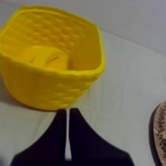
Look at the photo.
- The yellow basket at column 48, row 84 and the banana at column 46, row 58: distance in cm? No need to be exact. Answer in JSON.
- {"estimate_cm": 18}
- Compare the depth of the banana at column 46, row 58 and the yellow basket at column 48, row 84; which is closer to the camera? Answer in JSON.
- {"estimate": "yellow basket"}
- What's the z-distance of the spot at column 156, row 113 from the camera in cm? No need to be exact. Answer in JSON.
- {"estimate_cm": 43}
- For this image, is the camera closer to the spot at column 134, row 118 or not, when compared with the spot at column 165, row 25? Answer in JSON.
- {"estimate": true}
